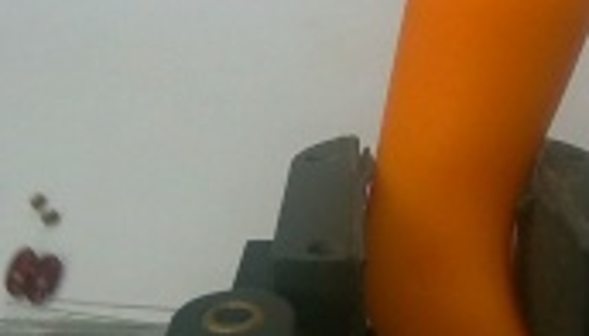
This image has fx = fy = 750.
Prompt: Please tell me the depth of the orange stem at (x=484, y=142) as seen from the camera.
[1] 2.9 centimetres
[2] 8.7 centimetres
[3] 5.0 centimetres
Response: [2] 8.7 centimetres

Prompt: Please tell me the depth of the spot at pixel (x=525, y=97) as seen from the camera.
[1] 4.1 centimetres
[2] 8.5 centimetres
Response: [2] 8.5 centimetres

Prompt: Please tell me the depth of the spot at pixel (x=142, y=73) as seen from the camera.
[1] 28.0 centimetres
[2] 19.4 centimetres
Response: [1] 28.0 centimetres

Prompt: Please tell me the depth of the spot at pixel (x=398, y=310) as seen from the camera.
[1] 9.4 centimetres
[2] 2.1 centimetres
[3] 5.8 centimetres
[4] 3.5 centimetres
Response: [1] 9.4 centimetres

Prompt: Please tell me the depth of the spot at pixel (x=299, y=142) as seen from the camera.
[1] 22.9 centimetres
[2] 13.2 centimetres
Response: [1] 22.9 centimetres

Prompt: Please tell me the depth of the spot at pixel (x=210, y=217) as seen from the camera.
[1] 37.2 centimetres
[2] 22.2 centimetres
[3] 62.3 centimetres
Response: [2] 22.2 centimetres

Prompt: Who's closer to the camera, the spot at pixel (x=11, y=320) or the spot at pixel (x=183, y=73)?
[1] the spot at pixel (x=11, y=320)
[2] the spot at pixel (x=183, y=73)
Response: [1] the spot at pixel (x=11, y=320)

